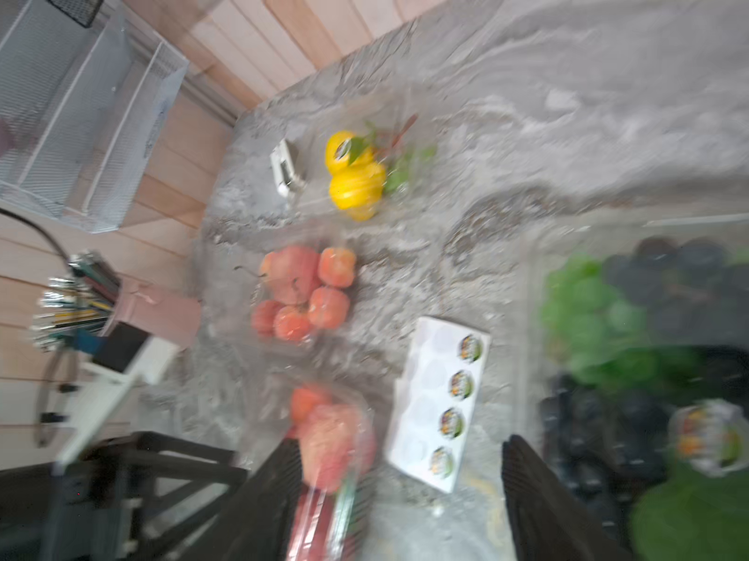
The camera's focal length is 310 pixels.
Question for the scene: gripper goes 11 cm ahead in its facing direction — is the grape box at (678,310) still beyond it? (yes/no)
no

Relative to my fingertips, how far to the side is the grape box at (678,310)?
right 128 mm

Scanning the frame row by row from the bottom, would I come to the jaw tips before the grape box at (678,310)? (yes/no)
yes

